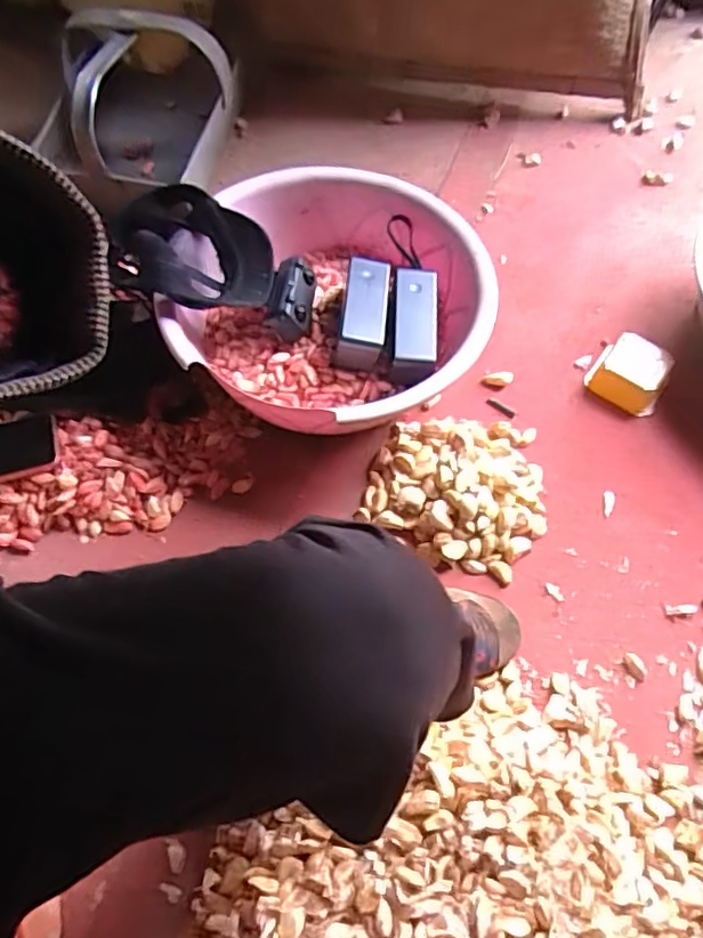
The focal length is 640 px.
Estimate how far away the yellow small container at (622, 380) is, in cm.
80.7
